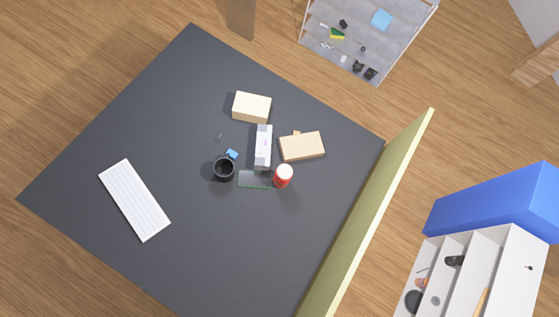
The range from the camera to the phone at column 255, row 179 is 144 centimetres.
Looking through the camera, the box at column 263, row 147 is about 143 centimetres away.
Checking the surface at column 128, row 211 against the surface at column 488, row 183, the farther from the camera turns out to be the surface at column 488, row 183.
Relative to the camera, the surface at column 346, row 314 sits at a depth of 203 centimetres.
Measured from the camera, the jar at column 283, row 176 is 132 centimetres away.
